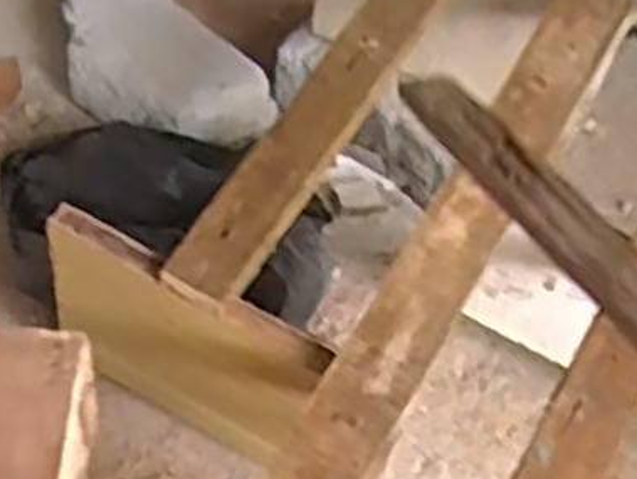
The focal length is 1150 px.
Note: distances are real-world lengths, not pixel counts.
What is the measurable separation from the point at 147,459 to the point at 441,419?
22.6 cm

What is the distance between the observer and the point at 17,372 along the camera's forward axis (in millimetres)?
623

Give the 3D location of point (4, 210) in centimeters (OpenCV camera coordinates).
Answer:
(-26.4, -2.5, 95.0)

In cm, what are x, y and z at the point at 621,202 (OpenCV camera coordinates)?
(25.9, -3.0, 103.5)

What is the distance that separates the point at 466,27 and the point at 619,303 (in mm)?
446

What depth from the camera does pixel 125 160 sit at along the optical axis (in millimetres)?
971

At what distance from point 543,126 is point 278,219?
19.6cm

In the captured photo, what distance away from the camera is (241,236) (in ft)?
2.375

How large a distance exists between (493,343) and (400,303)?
9.72 inches

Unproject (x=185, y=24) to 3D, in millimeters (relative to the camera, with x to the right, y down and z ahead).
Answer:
(-118, -189, 1026)

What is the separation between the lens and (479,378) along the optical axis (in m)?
0.914

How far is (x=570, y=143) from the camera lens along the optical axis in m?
1.072

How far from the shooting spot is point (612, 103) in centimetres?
113.7

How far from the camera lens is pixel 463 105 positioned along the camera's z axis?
0.635 m

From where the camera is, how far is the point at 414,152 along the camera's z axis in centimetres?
101.4

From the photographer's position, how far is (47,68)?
3.634 feet
